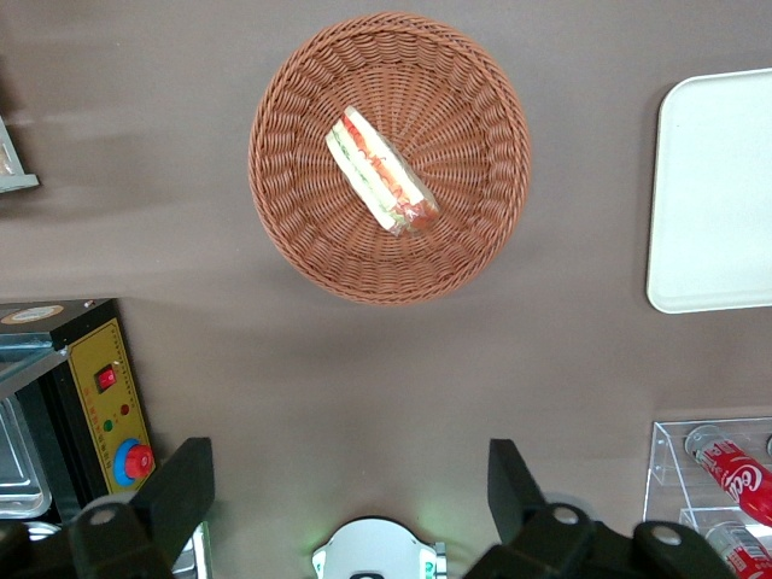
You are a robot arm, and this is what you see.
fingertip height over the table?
41.9 centimeters.
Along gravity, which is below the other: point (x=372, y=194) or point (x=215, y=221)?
Point (x=215, y=221).
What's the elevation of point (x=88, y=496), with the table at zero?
12.6 centimeters.
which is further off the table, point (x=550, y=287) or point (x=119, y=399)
Point (x=119, y=399).
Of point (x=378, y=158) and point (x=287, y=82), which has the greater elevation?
Point (x=378, y=158).
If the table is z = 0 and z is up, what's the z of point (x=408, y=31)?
5.9 centimeters.
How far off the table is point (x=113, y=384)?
5.6 centimeters.
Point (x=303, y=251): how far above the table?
4.4 centimeters.
